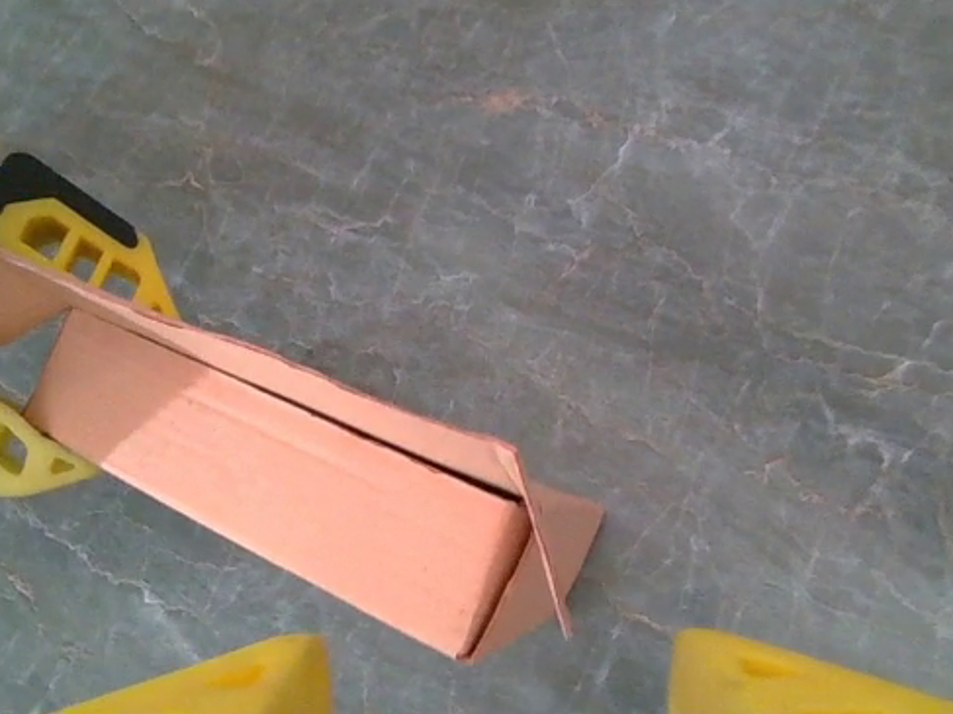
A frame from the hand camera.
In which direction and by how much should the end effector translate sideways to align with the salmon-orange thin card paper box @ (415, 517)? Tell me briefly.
19 mm left, more or less.

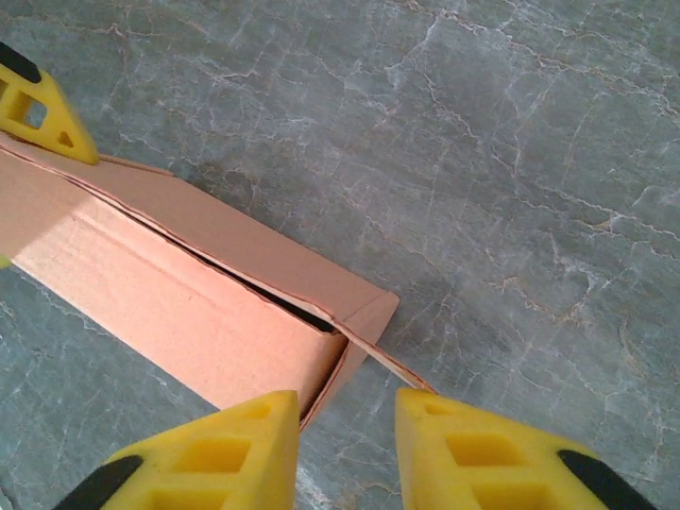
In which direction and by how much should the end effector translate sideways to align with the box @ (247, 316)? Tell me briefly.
28 mm left, more or less.

